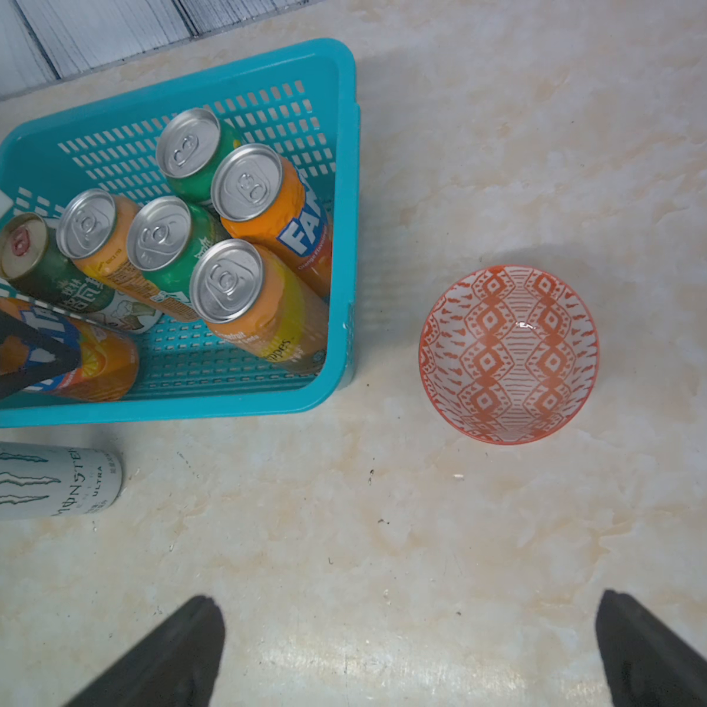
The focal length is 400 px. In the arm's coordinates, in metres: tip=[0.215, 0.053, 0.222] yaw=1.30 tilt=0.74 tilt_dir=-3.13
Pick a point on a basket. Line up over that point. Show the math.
Basket: pixel (349, 245)
Spot straight below the gripper: (484, 518)
Gap right in the image ≈ -0.069 m
Gap up in the image ≈ 0.157 m
Image right, in the arm's axes = (cos(yaw), sin(yaw)) = (cos(1.30), sin(1.30)) = (0.267, 0.964)
Image up, in the arm's axes = (-sin(yaw), cos(yaw)) = (-0.964, 0.267)
Move = gap right × image right + gap up × image up = -0.069 × (0.267, 0.964) + 0.157 × (-0.964, 0.267) = (-0.170, -0.025) m
Target = tip + move = (0.215, 0.053) + (-0.170, -0.025) = (0.045, 0.028) m
Length of the move = √((-0.170)² + (-0.025)²) = 0.172 m
Lined up to begin with (within 0.02 m)? 0.172 ≥ 0.02, so no
